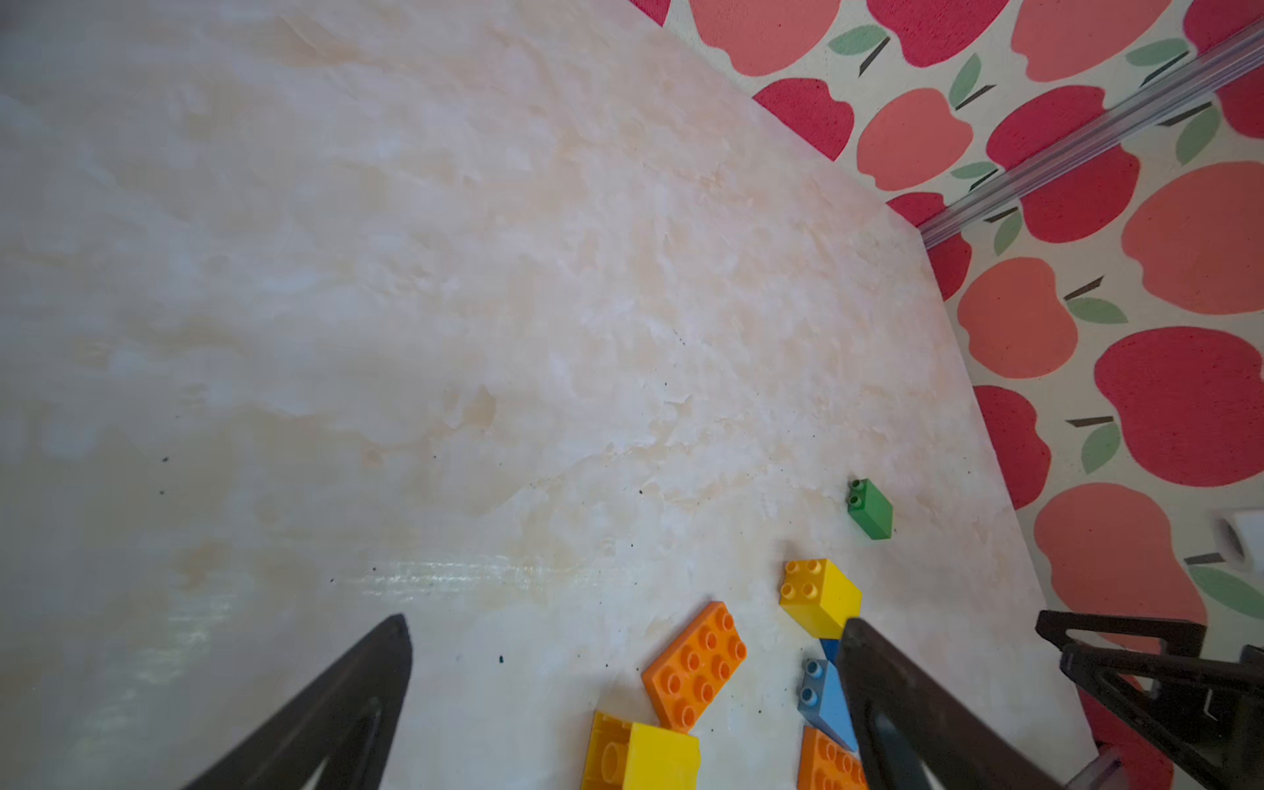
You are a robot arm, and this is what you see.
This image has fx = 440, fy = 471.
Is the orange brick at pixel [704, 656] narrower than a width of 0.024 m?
no
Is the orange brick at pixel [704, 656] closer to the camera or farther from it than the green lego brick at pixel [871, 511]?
closer
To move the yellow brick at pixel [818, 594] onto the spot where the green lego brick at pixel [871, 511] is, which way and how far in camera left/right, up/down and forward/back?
right: 0.085 m, up: 0.025 m and forward: 0.092 m
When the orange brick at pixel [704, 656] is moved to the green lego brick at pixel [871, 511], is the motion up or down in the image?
up
